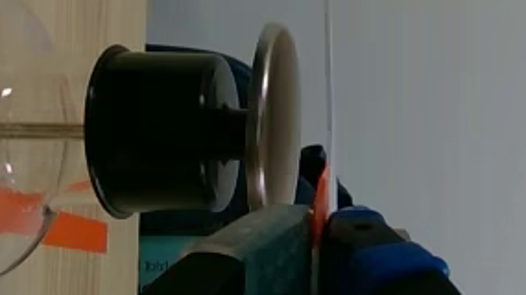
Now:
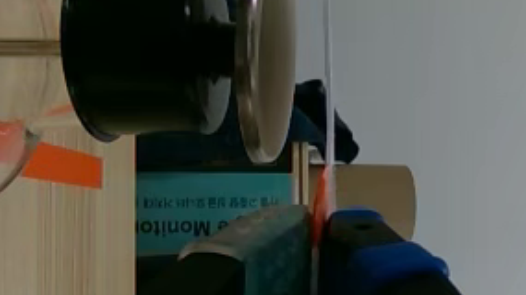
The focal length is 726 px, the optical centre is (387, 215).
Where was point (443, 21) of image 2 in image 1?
[440, 87]
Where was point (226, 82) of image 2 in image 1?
[235, 163]
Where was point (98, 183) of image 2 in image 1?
[103, 250]
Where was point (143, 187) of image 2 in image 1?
[145, 252]
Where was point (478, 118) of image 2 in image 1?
[475, 181]
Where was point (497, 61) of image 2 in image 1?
[492, 126]
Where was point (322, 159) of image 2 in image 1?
hidden
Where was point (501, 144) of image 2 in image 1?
[497, 207]
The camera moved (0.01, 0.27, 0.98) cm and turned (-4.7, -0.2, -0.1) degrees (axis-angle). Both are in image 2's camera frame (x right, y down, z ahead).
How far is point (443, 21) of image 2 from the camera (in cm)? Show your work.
Match in image 1: (440, 87)
Lens distortion: small
Corrected for the turn = (440, 87) rotated by (4.7, 0.2, 0.1) degrees = (444, 25)
Disparity in y = 25 - 21 = 4 px, too small to triangulate
Depth ~ 101.7 cm
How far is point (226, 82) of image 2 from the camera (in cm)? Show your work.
Match in image 1: (235, 163)
Lens distortion: small
Corrected for the turn = (235, 163) rotated by (4.7, 0.2, 0.1) degrees = (236, 102)
Disparity in y = 102 - 82 = 20 px
Pixels from centre = 102 - 215 = -113 px
Depth = (focal length * move down - pixels from centre * move ahead) / disparity = (726 * 0.27 - (-113) * 0.98) / 20 = (196.02 - (-110.74)) / 20 = 306.76 / 20 = 15.3 cm
